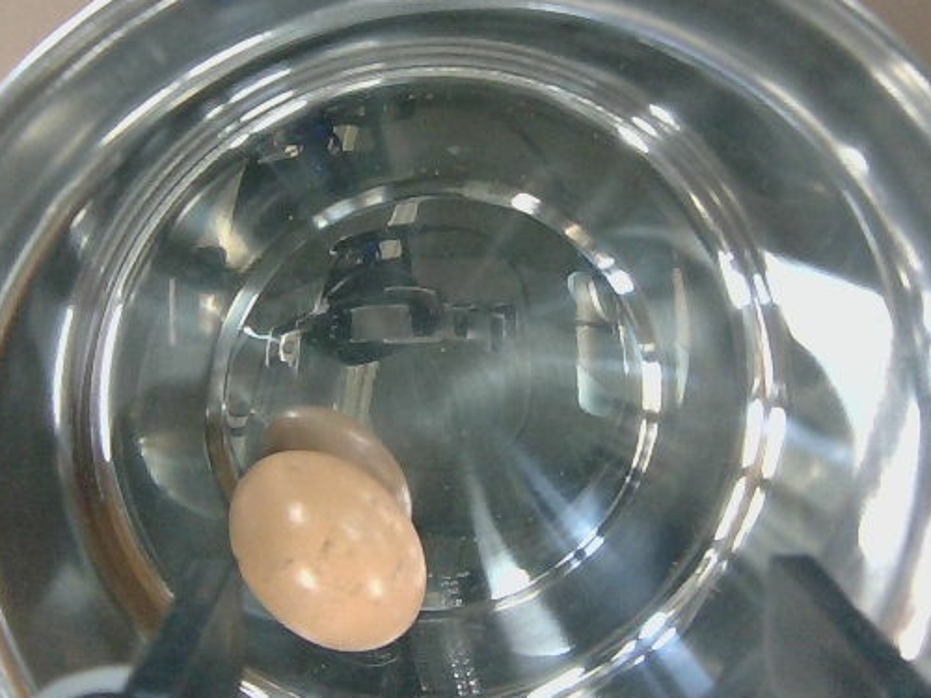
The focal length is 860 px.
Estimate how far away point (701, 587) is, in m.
0.25
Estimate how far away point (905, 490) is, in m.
0.20
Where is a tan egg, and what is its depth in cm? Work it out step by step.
Location: (328, 551)
Edges: (255, 464), (398, 636)
Size in pixels = √((398 − 255)² + (636 − 464)²) = 224 px
Physical size ≈ 6.3 cm
Distance from the camera = focal length × physical size ÷ size in pixels = 860 × 6.3 ÷ 224 = 24.2 cm
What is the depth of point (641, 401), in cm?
27.9
